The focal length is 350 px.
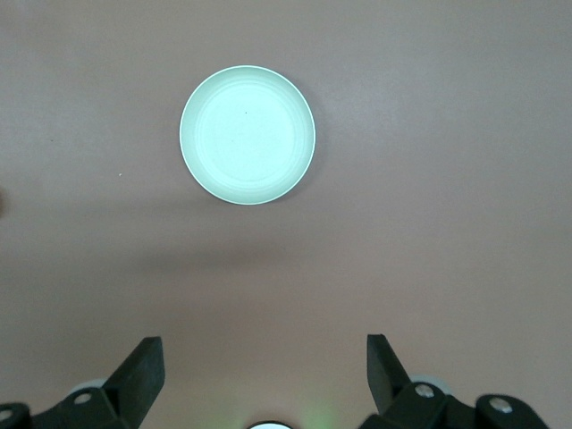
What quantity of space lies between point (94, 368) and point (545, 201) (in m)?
0.91

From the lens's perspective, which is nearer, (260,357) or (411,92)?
(411,92)

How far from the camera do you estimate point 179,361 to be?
684mm

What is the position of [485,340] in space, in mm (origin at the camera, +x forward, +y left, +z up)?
(652, -376, -236)

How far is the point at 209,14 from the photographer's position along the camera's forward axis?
1.823 feet

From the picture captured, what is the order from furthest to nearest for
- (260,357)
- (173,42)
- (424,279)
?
(260,357) > (424,279) > (173,42)

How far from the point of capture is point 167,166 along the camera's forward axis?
60.7cm

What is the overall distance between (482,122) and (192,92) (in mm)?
489

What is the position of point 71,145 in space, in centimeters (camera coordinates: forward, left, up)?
(60.4, 38.1, 12.5)

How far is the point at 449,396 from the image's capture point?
0.10 m

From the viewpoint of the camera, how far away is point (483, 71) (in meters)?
0.56

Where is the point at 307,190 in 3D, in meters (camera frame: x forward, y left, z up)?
(0.608, -0.033, 0.044)

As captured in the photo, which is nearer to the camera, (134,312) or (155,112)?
(155,112)

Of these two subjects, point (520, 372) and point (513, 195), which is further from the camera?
point (520, 372)

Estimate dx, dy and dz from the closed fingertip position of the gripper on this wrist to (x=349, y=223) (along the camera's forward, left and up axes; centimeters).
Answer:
(45.3, -12.0, 4.6)

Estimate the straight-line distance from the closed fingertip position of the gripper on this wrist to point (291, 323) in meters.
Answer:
0.52

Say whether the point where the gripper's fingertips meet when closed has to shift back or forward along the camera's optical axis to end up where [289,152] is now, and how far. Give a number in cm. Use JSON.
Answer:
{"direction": "forward", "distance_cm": 42.5}

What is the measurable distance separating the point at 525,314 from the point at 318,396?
1.390 ft

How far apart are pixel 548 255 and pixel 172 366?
0.74 meters

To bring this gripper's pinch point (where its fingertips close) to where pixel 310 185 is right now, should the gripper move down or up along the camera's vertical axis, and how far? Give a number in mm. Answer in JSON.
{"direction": "up", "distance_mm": 113}

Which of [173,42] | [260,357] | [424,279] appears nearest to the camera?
[173,42]

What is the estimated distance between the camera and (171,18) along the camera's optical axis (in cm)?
55.9

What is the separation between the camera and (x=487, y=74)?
55.8 cm

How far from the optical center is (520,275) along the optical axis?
0.62 meters

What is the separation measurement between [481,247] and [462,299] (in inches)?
4.12

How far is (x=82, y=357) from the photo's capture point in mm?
687

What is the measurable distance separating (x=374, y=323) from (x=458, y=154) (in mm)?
340
